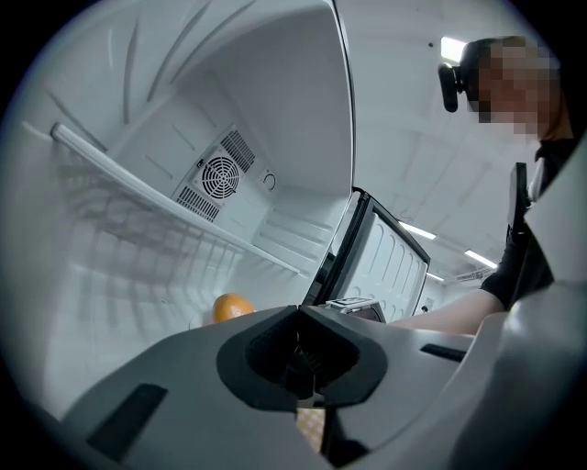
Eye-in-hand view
What depth would a depth sensor at the camera report for the round fan vent @ [221, 173]? -> 23.9 cm
The spot at [378, 137] — depth? -> 204.3 cm
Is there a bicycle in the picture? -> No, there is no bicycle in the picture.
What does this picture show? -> A gripper with black tips is in front of an open, white, fridge-like compartment holding a round orange item, with a person standing at the right.
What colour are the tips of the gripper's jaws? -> Black.
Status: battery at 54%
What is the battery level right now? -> The battery is at 54%.
